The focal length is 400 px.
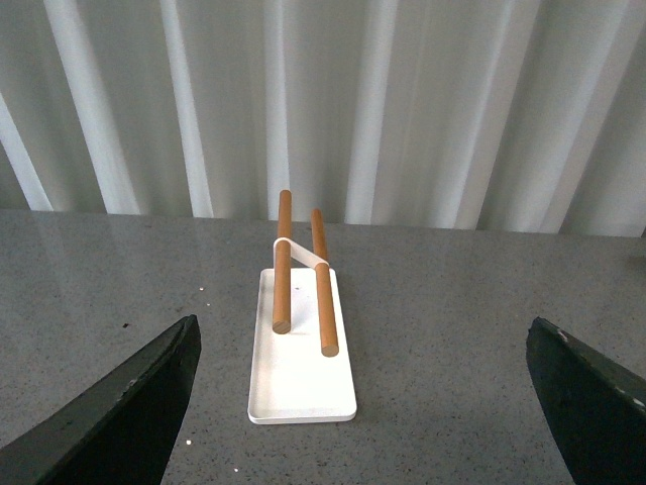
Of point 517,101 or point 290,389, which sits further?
point 517,101

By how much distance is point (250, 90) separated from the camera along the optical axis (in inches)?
25.42

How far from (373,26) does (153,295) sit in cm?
48.4

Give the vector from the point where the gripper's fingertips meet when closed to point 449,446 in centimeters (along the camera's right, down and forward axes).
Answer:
(10.8, 16.0, 26.6)

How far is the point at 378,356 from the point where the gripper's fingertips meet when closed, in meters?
0.378

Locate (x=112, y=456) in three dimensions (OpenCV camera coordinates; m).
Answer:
(-0.035, 0.034, 0.066)

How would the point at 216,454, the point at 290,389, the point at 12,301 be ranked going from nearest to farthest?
the point at 216,454
the point at 290,389
the point at 12,301

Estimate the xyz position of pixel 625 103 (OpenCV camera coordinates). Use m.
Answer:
(0.481, -0.230, 0.634)

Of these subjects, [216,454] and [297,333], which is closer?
[216,454]

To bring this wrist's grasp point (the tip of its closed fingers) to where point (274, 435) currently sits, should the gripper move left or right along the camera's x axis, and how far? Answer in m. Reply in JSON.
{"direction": "left", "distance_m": 0.054}

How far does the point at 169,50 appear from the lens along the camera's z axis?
1.883 feet

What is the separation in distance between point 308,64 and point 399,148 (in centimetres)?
19.8

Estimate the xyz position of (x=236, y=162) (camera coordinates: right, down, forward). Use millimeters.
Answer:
(-153, -153, 715)

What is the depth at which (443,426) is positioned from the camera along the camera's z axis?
1.264ft

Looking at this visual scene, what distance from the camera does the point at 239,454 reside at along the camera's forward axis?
0.354m

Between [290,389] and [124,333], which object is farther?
[124,333]

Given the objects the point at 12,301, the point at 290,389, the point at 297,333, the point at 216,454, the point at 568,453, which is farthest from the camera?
the point at 12,301

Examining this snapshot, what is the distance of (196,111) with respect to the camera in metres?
0.616

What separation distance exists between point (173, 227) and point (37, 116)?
280 millimetres

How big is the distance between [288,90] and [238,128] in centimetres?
12.9

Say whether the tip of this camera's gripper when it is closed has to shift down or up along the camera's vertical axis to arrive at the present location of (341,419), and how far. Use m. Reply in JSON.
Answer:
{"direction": "down", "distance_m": 0.142}

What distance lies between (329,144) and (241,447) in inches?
19.50

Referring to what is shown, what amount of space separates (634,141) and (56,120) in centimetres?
97.2

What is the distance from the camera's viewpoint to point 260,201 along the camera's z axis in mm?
765

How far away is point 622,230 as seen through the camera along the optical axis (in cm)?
74.7

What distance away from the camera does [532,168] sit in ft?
2.253

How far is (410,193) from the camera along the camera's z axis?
0.736m
